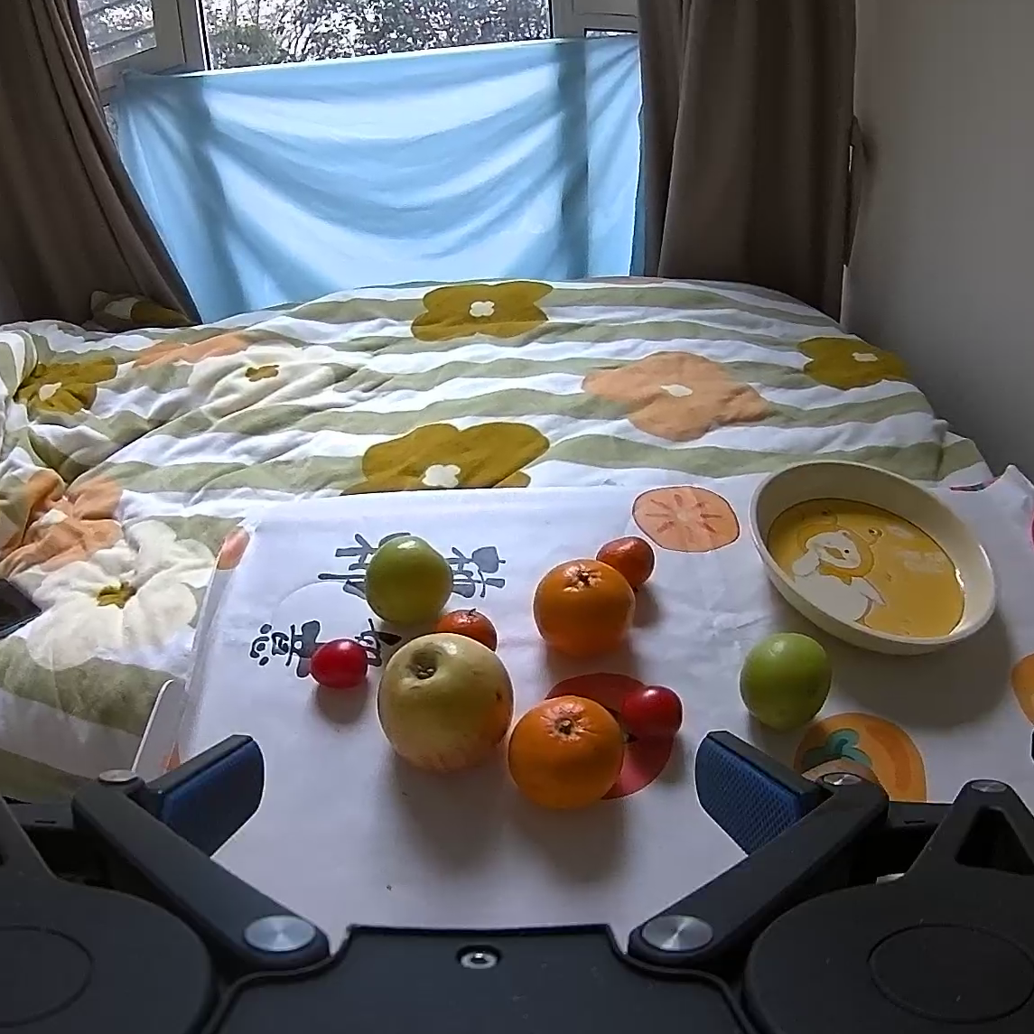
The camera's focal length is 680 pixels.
Which has the larger depth value, the white fruit-print cloth or the flowered quilt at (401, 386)? flowered quilt
Estimate the real-world distance between the yellow apple at (446, 703) and the white fruit-print cloth at (347, 829). Report lengths in inches. Digits only. 3
Width across the yellow apple, please. Report lengths in inches. Digits only. 3
Need the closer of the blue sheet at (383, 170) and the yellow apple to the camera. yellow apple
What is the distance between the blue sheet and the phone at (1, 608), measured point to point (inches)? Digits only. 52
